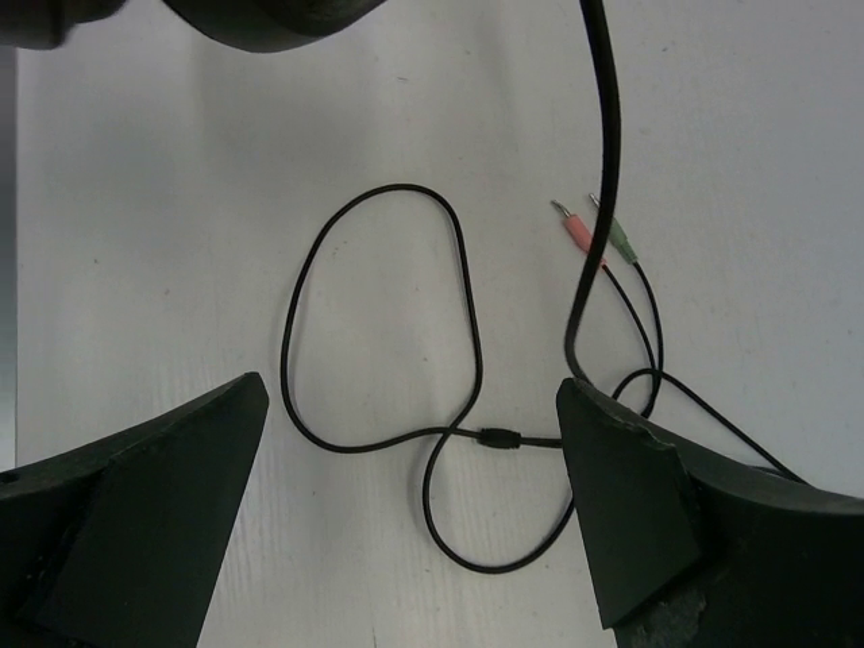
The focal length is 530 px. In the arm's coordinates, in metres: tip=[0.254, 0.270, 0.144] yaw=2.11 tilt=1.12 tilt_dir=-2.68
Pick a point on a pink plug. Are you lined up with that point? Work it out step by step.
Pink plug: at (581, 235)
Going straight down, the gripper lands at: (377, 417)
Error right in the picture ≈ 0.112 m
Error up in the picture ≈ 0.105 m
Picture right, in the arm's axes = (cos(yaw), sin(yaw)) = (cos(2.11), sin(2.11)) = (-0.513, 0.858)
Picture up, in the arm's axes = (-sin(yaw), cos(yaw)) = (-0.858, -0.513)
Move = error right · picture right + error up · picture up = 0.112 · (-0.513, 0.858) + 0.105 · (-0.858, -0.513) = (-0.148, 0.042) m
New position = tip + move = (0.254, 0.270) + (-0.148, 0.042) = (0.106, 0.312) m
Distance to move = √((-0.148)² + 0.042²) = 0.154 m
Lined up (within 0.02 m)? 0.154 ≥ 0.02, so no
